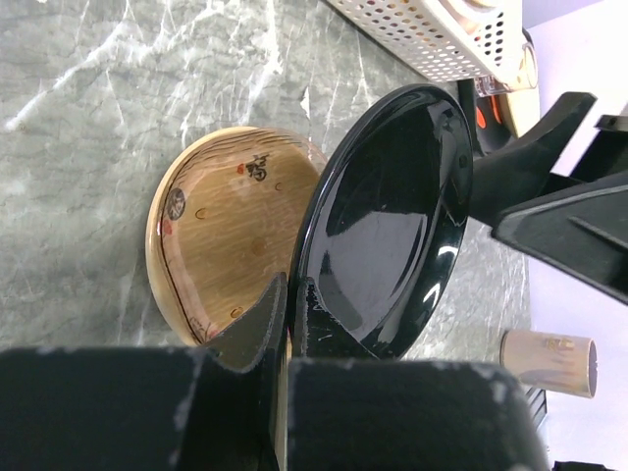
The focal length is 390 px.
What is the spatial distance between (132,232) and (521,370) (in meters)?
0.603

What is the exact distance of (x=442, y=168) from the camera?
216 millimetres

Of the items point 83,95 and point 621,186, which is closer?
point 621,186

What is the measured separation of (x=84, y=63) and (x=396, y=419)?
226 mm

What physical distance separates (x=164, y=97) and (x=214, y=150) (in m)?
0.042

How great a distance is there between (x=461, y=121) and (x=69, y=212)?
0.202 m

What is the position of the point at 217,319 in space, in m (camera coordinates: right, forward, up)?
(-0.055, 0.222, -0.047)

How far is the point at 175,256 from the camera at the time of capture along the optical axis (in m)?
0.207

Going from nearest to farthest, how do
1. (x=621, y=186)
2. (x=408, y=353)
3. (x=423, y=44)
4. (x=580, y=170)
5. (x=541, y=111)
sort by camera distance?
(x=621, y=186)
(x=580, y=170)
(x=423, y=44)
(x=408, y=353)
(x=541, y=111)

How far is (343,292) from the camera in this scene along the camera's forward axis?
0.621ft

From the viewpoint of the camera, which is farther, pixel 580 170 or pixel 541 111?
pixel 541 111

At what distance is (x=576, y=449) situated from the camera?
2.479 feet

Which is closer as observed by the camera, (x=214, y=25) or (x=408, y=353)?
(x=214, y=25)

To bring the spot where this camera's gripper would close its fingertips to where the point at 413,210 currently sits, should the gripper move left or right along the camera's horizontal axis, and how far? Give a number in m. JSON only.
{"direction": "right", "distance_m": 0.063}

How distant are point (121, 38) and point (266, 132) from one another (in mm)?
93

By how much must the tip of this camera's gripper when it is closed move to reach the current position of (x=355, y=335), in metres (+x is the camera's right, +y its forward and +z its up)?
(0.028, 0.052, -0.033)

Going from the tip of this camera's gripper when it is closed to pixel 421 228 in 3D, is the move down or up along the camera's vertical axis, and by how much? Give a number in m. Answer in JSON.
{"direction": "up", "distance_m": 0.024}

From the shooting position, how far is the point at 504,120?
24.69 inches

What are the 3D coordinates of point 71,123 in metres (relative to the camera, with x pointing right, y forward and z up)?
(-0.118, 0.186, 0.056)

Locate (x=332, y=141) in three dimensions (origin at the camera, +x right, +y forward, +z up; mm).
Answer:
(17, 327, 82)

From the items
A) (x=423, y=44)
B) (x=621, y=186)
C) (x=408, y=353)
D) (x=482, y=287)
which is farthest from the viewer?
(x=482, y=287)

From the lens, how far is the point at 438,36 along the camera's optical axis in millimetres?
334

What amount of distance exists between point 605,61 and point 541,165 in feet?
2.100

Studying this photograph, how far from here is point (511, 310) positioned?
2.154 ft

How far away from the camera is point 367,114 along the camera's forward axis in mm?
149

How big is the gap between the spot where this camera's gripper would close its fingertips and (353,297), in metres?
0.056

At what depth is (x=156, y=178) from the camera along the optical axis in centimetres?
21.6
